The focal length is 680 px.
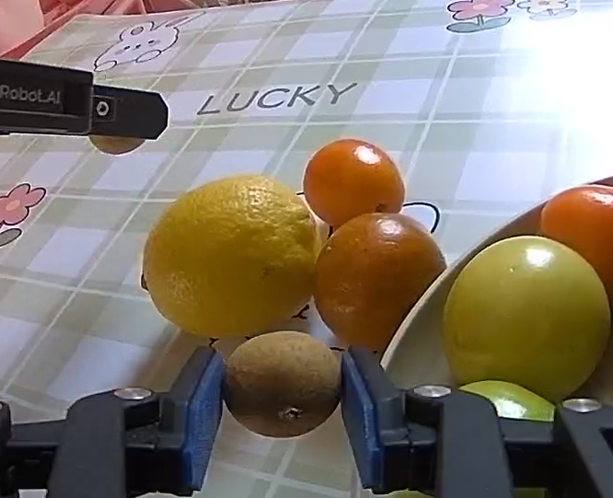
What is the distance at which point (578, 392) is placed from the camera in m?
0.183

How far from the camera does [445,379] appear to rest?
0.192 m

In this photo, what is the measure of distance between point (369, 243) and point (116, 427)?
5.21 inches

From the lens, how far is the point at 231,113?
0.372 meters

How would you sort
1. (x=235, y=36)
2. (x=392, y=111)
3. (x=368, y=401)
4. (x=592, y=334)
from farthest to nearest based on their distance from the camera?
1. (x=235, y=36)
2. (x=392, y=111)
3. (x=592, y=334)
4. (x=368, y=401)

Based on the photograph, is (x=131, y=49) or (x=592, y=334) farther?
(x=131, y=49)

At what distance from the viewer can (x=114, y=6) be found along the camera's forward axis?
29.13 inches

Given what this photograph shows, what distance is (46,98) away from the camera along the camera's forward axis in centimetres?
17.2

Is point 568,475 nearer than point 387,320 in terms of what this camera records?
Yes

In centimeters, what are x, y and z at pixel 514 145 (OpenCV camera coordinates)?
(8.9, -4.3, 28.2)

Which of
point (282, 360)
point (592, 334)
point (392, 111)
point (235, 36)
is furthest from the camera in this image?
point (235, 36)

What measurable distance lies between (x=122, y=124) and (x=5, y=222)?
18.4cm

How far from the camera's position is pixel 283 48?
0.416m

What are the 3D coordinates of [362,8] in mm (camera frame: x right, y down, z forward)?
(37, -156, 429)

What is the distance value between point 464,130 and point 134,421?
241 millimetres

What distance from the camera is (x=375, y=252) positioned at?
20.5cm

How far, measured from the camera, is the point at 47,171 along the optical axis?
385 mm

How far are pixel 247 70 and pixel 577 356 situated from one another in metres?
0.297

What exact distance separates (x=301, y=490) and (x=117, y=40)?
42.7 centimetres

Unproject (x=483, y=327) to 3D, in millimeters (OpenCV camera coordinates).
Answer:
(45, 20, 172)

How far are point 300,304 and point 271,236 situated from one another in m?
0.027

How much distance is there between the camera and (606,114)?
280 mm

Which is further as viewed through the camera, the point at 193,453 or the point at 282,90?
the point at 282,90
